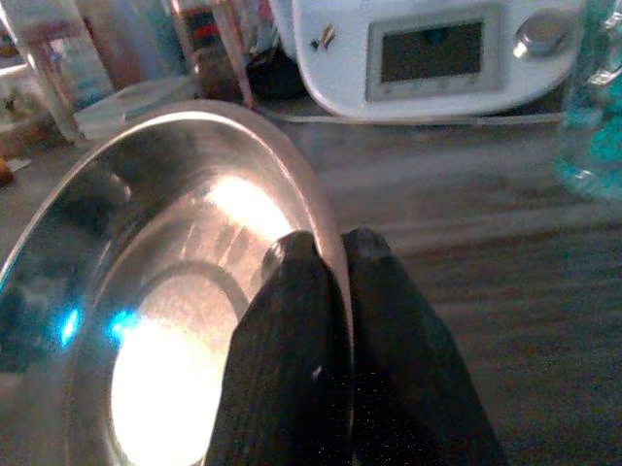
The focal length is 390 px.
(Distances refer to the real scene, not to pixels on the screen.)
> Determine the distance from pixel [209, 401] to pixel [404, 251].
about 12.7 cm
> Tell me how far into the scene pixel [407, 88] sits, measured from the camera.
about 33.0 cm
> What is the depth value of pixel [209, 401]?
about 12.4 cm
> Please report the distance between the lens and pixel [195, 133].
about 13.1 cm
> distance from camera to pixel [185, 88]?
about 48.2 cm
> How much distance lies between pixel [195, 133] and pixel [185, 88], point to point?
about 39.5 cm
